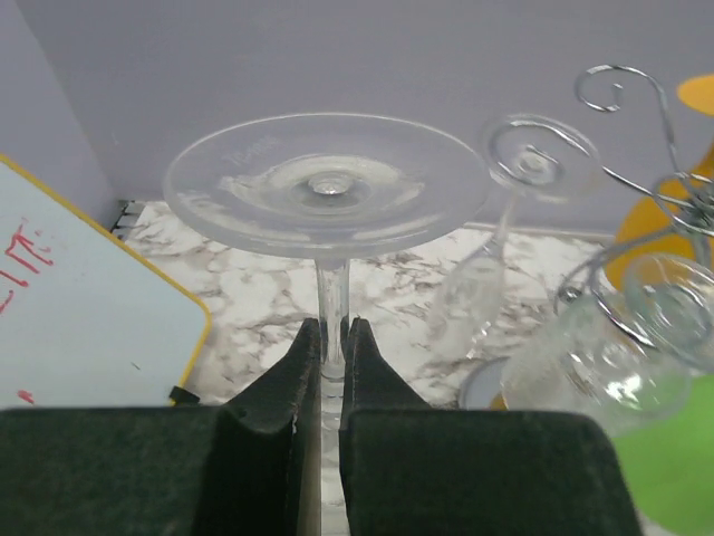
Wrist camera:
The spot at 84,499 has a depth from the camera of 30 mm.
Seen from the camera, the spot at 146,334 lies at a depth of 454 mm.
The distance between the camera and the spot at 104,286 comes out to 430 mm.
From where the picture was taken, the spot at 518,246 is about 668 mm away.
